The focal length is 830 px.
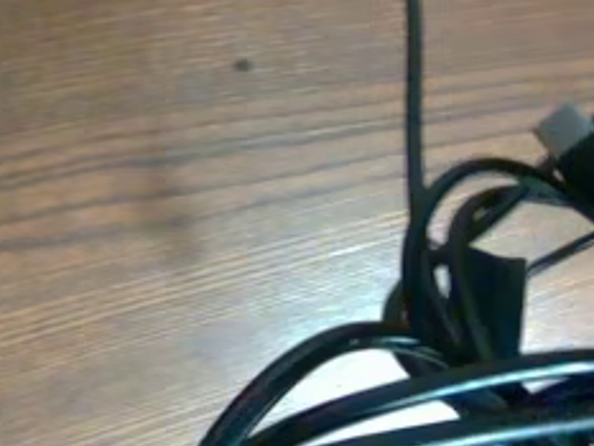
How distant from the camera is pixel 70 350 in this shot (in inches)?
10.54

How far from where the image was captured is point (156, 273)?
0.284m

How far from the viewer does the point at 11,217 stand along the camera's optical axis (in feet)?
0.837

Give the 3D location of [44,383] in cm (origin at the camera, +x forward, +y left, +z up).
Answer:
(26.4, 8.4, -5.3)

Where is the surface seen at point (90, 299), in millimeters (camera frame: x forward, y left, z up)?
(271, 70, -26)

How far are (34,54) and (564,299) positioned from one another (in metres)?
0.260

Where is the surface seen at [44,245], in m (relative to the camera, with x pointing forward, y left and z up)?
(0.262, 0.082, -0.007)

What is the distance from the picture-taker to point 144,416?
0.284 meters

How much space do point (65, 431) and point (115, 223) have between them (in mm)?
73

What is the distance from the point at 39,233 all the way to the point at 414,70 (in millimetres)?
162

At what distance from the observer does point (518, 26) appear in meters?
0.367

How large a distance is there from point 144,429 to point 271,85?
13.1 centimetres

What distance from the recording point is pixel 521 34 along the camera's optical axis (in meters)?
0.368

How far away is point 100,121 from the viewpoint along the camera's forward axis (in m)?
0.270

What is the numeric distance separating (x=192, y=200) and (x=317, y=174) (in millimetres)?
52

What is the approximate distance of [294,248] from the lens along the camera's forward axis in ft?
1.029

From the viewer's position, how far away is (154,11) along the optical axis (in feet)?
0.913
